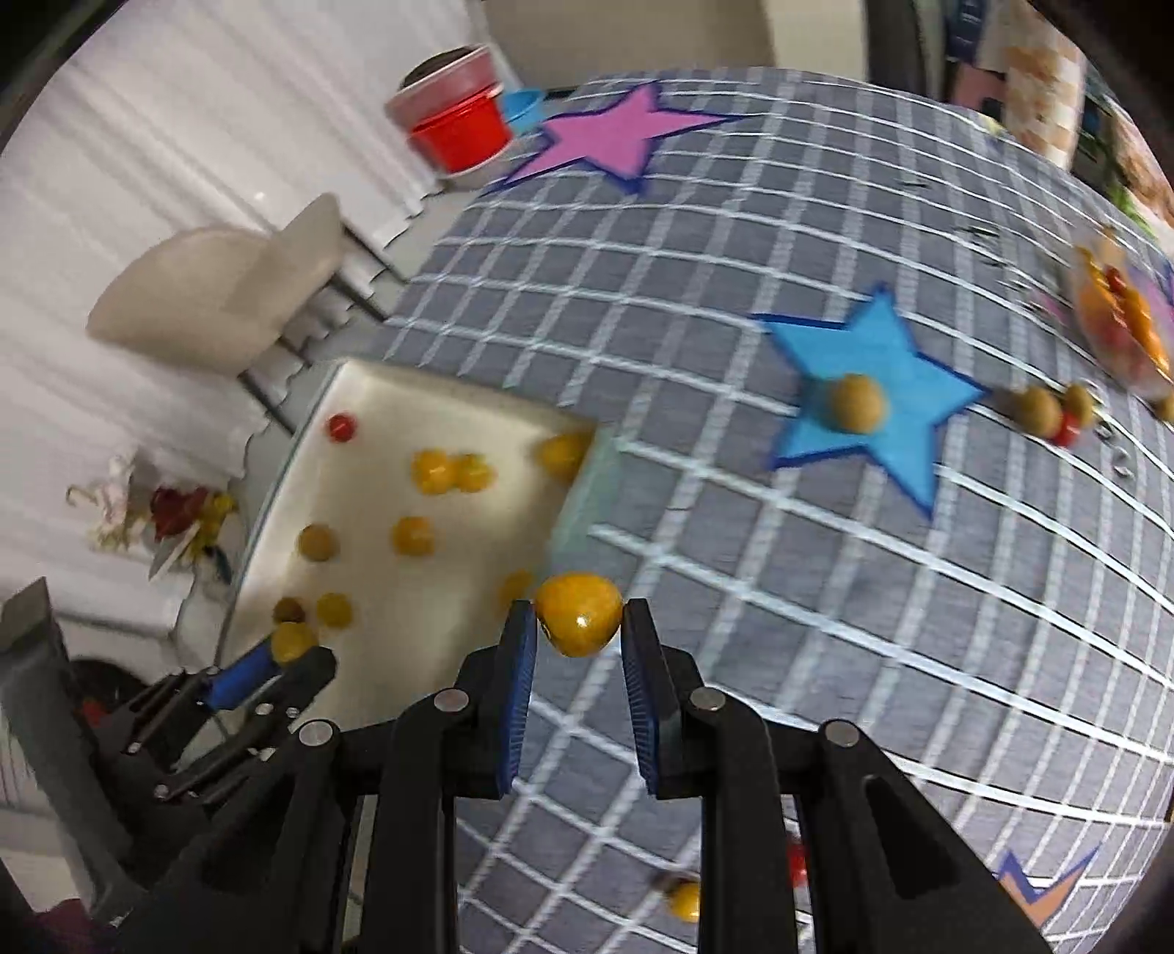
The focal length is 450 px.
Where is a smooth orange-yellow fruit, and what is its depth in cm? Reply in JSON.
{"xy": [578, 611], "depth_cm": 11.3}
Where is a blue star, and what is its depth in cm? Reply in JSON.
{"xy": [909, 383], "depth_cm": 17.1}
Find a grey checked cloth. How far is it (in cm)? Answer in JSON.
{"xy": [734, 588], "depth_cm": 17.8}
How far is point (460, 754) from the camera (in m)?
0.06
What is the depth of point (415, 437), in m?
0.26
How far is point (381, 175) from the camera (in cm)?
116.1
